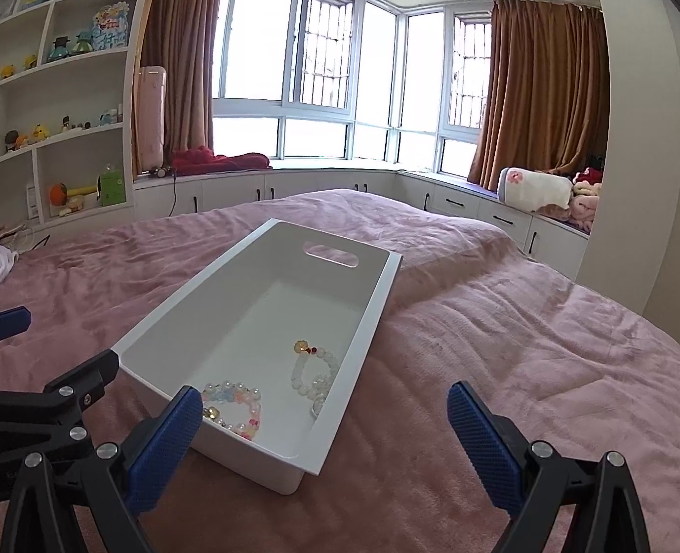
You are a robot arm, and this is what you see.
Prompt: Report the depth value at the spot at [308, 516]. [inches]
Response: 7.3in

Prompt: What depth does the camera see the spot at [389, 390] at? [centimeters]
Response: 30.6cm

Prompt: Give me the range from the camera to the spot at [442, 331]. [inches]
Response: 15.7in

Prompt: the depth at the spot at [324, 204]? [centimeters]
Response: 103.0cm

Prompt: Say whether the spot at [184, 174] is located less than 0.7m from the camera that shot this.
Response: no

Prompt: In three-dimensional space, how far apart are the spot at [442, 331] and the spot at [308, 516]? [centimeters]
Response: 29.5cm

